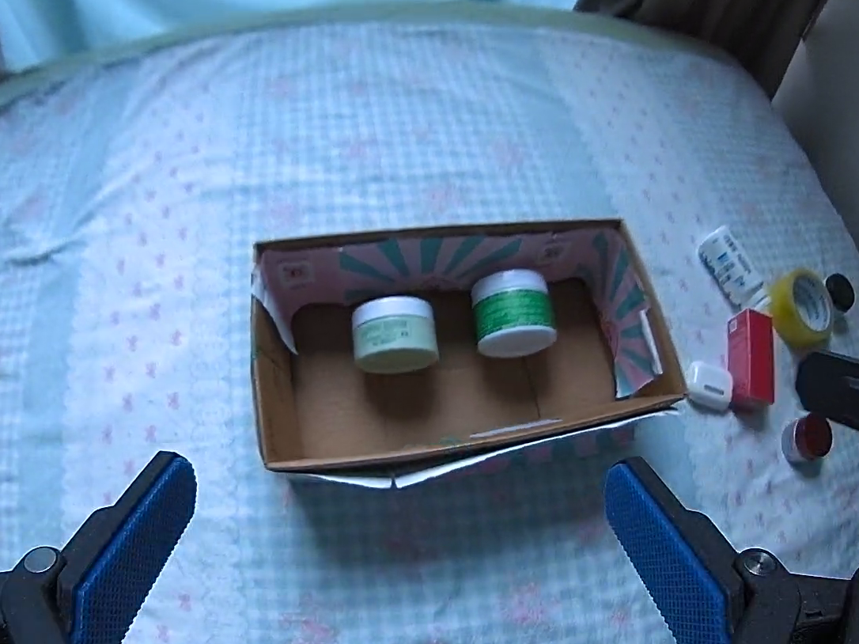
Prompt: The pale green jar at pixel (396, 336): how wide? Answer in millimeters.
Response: 68 millimeters or so.

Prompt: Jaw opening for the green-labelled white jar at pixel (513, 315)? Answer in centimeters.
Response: Somewhere near 7.0 centimeters.

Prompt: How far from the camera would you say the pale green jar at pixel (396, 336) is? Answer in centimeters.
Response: 39.0 centimeters or so.

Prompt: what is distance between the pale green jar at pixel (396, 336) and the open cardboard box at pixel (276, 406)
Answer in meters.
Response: Best guess: 0.109 meters.

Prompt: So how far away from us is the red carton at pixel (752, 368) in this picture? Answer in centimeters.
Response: 43.8 centimeters or so.

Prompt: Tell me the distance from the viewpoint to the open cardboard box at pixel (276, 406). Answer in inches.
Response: Roughly 14.2 inches.

